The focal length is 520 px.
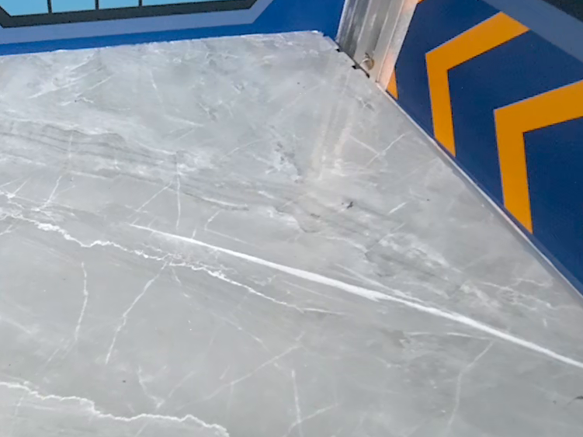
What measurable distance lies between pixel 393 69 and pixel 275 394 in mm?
366

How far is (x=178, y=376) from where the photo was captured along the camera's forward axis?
7.95 inches

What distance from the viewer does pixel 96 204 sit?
0.27 m

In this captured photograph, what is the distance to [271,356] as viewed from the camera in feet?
0.72

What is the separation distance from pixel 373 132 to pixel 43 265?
0.23 metres

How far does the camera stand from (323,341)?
23.3 cm

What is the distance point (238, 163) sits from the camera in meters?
0.32

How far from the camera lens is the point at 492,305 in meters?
0.27

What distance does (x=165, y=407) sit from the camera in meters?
0.19

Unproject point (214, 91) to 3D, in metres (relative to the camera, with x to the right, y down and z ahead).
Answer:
(-0.055, -0.082, 0.375)

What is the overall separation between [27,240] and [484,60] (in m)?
0.33

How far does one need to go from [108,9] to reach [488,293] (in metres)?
0.33

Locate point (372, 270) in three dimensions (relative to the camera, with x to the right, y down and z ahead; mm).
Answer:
(35, 24, 273)

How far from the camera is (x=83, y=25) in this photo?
412 mm

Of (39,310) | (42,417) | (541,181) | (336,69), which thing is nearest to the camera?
(42,417)

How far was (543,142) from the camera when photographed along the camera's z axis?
38.9cm

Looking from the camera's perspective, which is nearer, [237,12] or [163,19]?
[163,19]

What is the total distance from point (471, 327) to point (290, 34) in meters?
0.29

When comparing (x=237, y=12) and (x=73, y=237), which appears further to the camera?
(x=237, y=12)

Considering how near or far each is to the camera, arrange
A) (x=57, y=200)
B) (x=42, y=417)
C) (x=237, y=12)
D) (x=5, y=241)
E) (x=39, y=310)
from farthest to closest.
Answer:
1. (x=237, y=12)
2. (x=57, y=200)
3. (x=5, y=241)
4. (x=39, y=310)
5. (x=42, y=417)

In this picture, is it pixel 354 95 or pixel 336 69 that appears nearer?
pixel 354 95

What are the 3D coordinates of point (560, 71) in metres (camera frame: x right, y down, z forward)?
(0.148, -0.077, 0.378)

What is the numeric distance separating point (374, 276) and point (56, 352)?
153mm
